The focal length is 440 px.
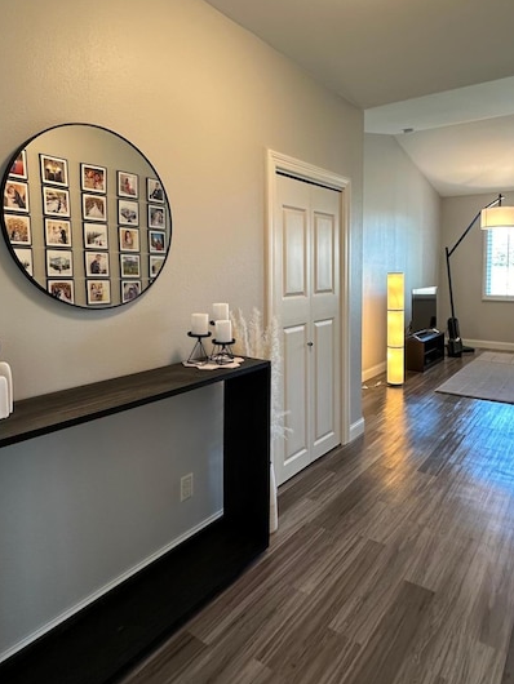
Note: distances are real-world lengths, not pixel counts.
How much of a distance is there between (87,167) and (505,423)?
13.2 ft

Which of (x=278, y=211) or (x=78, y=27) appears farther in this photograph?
(x=278, y=211)

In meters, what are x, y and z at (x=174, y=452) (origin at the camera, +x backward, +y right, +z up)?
(-2.18, -0.38, -0.51)

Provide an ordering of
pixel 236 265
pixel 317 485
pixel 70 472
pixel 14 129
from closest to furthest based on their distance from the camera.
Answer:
pixel 14 129, pixel 70 472, pixel 236 265, pixel 317 485

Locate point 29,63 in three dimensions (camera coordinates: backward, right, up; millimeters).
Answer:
(-1438, -767, 949)

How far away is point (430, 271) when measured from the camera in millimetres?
7439

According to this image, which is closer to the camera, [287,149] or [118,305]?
[118,305]

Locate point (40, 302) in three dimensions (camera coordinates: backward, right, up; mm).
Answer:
(-1584, -755, 151)

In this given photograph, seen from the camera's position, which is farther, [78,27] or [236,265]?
[236,265]

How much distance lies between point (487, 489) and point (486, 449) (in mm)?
699

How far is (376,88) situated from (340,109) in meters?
0.30

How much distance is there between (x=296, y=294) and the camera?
289 cm

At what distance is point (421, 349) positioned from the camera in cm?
604

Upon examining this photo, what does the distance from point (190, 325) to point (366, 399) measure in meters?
3.18

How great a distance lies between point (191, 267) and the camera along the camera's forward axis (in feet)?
6.93

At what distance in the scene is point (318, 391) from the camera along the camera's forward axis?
3.24m

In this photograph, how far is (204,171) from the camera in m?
2.09

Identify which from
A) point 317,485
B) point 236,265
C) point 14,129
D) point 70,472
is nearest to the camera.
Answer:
point 14,129

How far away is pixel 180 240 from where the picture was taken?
2.04 m

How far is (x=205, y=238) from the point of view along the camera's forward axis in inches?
85.1

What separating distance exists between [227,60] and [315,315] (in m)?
1.70

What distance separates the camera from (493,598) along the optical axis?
6.39ft

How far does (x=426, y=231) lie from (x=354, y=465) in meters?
5.24
